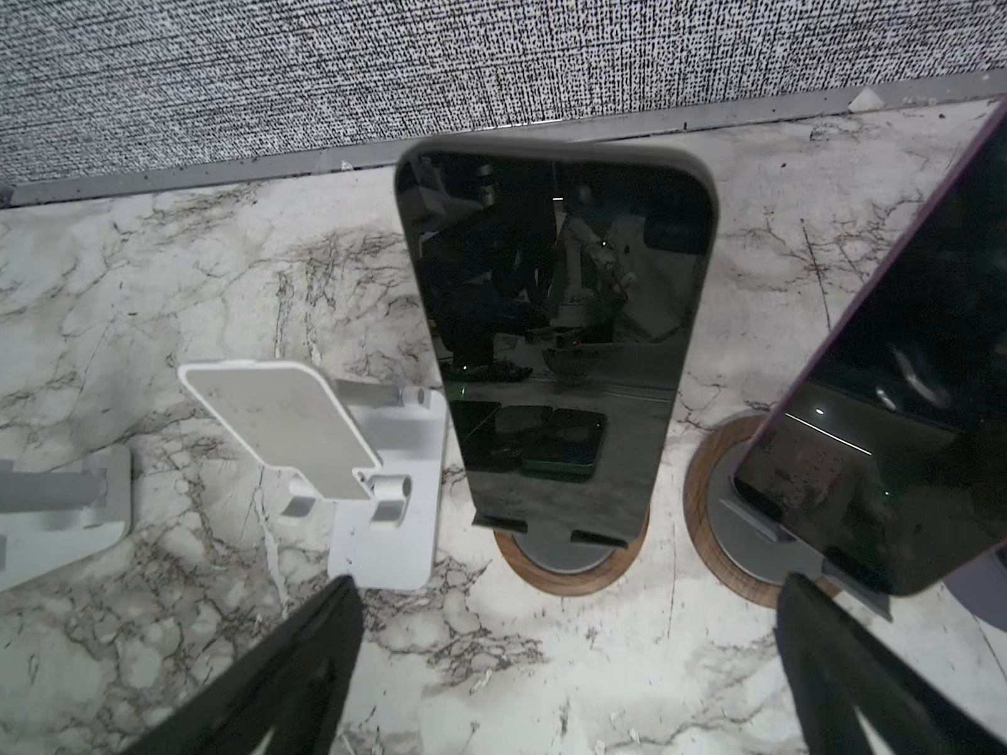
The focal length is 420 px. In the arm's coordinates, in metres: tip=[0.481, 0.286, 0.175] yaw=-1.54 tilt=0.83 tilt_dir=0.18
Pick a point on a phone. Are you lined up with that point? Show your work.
Phone: pixel (996, 373)
Where the gripper would land, going straight down: (605, 557)
Error right in the image: about 0.115 m
Error up in the image: about 0.049 m
Image right, in the arm's axes = (cos(yaw), sin(yaw)) = (cos(-1.54), sin(-1.54)) = (0.031, -1.000)
Image up, in the arm's axes = (-sin(yaw), cos(yaw)) = (1.000, 0.031)
Move = error right * image right + error up * image up = 0.115 * (0.031, -1.000) + 0.049 * (1.000, 0.031) = (0.053, -0.113) m
Target = tip + move = (0.481, 0.286) + (0.053, -0.113) = (0.534, 0.173) m
Length of the move = sqrt(0.053^2 + (-0.113)^2) = 0.125 m
Lined up (within 0.02 m)? 0.125 >= 0.02, so no
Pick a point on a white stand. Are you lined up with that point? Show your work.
White stand: pixel (354, 436)
Where the gripper would land, going straight down: (605, 557)
Error right in the image: about -0.101 m
Error up in the image: about 0.049 m
Image right, in the arm's axes = (cos(yaw), sin(yaw)) = (cos(-1.54), sin(-1.54)) = (0.031, -1.000)
Image up, in the arm's axes = (-sin(yaw), cos(yaw)) = (1.000, 0.031)
Move = error right * image right + error up * image up = -0.101 * (0.031, -1.000) + 0.049 * (1.000, 0.031) = (0.046, 0.103) m
Target = tip + move = (0.481, 0.286) + (0.046, 0.103) = (0.527, 0.389) m
Length of the move = sqrt(0.046^2 + 0.103^2) = 0.113 m
Lined up (within 0.02 m)? 0.113 >= 0.02, so no
